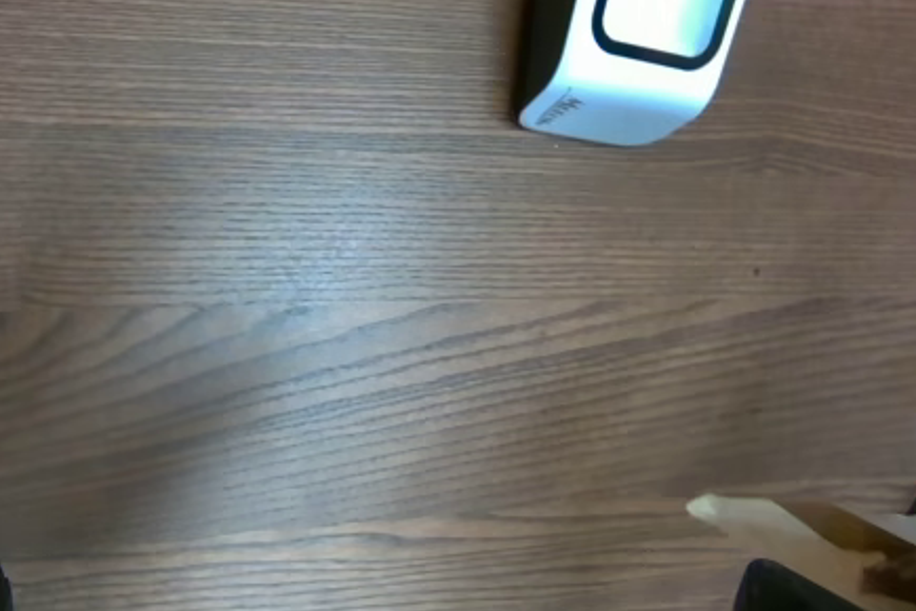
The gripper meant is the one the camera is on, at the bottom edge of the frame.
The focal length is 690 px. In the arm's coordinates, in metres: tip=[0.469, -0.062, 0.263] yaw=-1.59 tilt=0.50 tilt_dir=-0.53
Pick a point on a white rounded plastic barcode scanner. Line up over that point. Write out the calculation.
White rounded plastic barcode scanner: pixel (632, 30)
Going straight down, the gripper lands at: (224, 405)
Error right in the picture ≈ 0.184 m
Error up in the picture ≈ 0.185 m
Picture right, in the arm's axes = (cos(yaw), sin(yaw)) = (cos(-1.59), sin(-1.59)) = (-0.019, -1.000)
Picture up, in the arm's axes = (-sin(yaw), cos(yaw)) = (1.000, -0.019)
Move = error right · picture right + error up · picture up = 0.184 · (-0.019, -1.000) + 0.185 · (1.000, -0.019) = (0.182, -0.188) m
Goal = tip + move = (0.469, -0.062) + (0.182, -0.188) = (0.651, -0.250) m
Distance to move = √(0.182² + (-0.188)²) = 0.262 m
Lined up before moving (within 0.02 m)? 0.262 ≥ 0.02, so no
